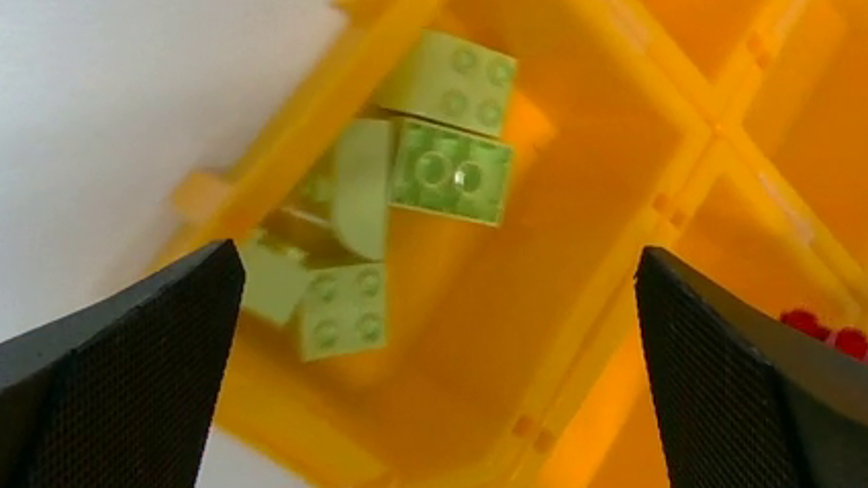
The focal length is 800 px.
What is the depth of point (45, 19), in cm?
24.5
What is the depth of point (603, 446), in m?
0.367
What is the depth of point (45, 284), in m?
0.250
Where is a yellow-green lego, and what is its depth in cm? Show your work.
Position in the image: (454, 80)
Endpoints: (436, 120), (459, 37)
Size in pixels = sqrt((459 - 436)^2 + (120 - 37)^2) = 86 px
True size: about 3.1 cm
Depth = focal length * true size / size in pixels = 800 * 3.1 / 86 = 28.8 cm
